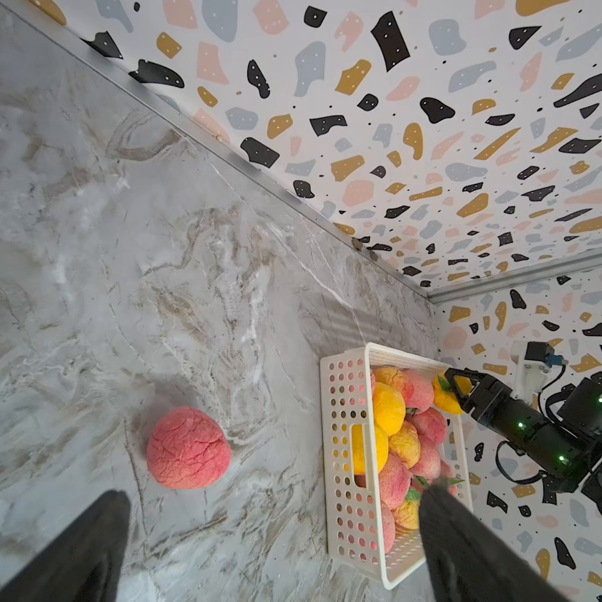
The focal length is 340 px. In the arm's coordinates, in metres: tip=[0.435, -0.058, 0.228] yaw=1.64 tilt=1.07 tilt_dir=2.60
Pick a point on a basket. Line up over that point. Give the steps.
Basket: at (355, 540)
Going straight down, the gripper lands at: (53, 465)
Gap right in the picture ≈ 0.301 m
Gap up in the picture ≈ -0.086 m
Picture right, in the arm's axes = (cos(yaw), sin(yaw)) = (cos(1.64), sin(1.64)) = (-0.069, 0.998)
Picture up, in the arm's axes = (-sin(yaw), cos(yaw)) = (-0.998, -0.069)
Move = gap right × picture right + gap up × picture up = 0.301 × (-0.069, 0.998) + (-0.086) × (-0.998, -0.069) = (0.065, 0.306) m
Goal = tip + move = (0.435, -0.058) + (0.065, 0.306) = (0.500, 0.248) m
Length of the move = √(0.065² + 0.306²) = 0.313 m
Lined up already (within 0.02 m)? 0.313 ≥ 0.02, so no
